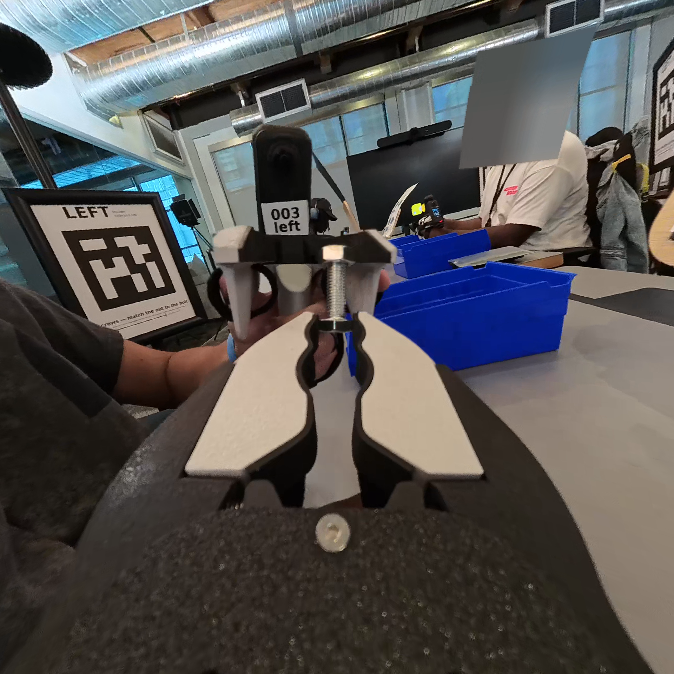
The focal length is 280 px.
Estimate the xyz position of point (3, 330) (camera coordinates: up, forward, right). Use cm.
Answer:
(0.5, 24.6, -29.0)

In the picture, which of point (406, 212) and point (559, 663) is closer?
point (559, 663)

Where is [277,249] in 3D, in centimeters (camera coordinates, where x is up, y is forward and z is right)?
(6.4, 20.6, -4.3)

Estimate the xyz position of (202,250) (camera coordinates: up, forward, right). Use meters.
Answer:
(1.379, 4.526, -2.160)

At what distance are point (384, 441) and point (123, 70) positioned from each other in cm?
410.4

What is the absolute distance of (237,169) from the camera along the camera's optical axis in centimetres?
471.8

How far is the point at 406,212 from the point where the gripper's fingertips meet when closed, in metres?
4.04

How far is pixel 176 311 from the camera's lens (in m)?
0.66

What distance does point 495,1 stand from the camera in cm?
329.1

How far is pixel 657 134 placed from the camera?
2.830 feet

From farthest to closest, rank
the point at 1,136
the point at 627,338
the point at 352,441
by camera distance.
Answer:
the point at 1,136 > the point at 627,338 > the point at 352,441

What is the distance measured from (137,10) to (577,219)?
3.21m

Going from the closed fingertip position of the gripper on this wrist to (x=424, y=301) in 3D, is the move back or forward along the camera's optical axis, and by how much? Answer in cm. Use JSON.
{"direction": "forward", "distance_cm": 41.3}

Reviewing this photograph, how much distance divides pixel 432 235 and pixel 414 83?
165.83 inches

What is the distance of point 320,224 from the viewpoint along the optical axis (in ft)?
4.36

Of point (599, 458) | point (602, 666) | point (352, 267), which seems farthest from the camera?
point (599, 458)

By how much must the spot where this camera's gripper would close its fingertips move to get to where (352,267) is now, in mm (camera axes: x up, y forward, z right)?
(33, 30, 10)

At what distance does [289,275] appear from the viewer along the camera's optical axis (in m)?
0.21

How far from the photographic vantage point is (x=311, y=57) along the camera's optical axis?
357.6cm

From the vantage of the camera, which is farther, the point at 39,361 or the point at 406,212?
the point at 406,212

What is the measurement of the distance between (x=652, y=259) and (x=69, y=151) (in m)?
5.71

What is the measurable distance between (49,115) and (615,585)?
3882 mm

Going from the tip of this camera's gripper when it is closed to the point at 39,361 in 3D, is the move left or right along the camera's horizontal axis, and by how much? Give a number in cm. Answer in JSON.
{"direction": "left", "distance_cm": 28.0}

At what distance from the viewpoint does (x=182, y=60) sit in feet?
8.56

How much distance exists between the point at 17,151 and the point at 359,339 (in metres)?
5.06

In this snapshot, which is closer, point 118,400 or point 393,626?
point 393,626

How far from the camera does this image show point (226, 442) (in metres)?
0.07
